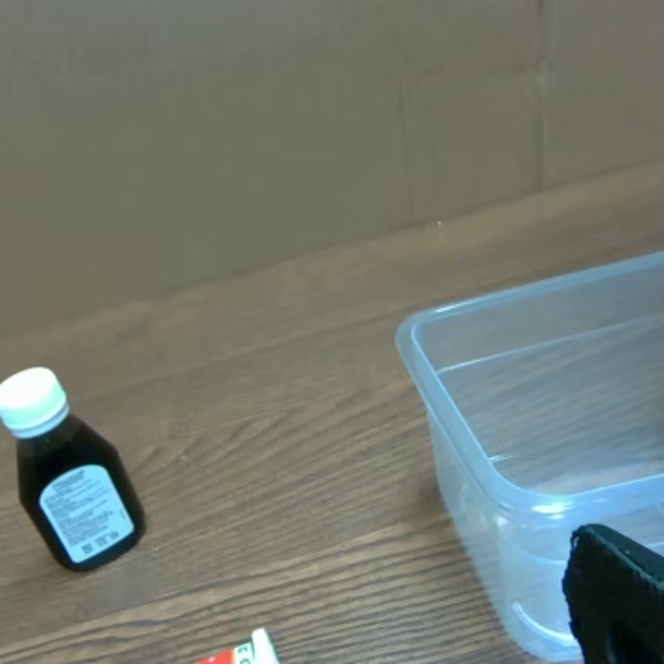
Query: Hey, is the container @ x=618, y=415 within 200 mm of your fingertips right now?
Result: no
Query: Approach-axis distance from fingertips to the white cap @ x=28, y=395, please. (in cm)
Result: ~16.4 cm
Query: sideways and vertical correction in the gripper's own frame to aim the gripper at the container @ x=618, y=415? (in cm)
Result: right 19.0 cm, then down 11.5 cm
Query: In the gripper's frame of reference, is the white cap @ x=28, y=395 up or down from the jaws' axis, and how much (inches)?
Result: down 2.9 in
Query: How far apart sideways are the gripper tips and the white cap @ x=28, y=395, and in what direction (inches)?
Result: left 4.5 in
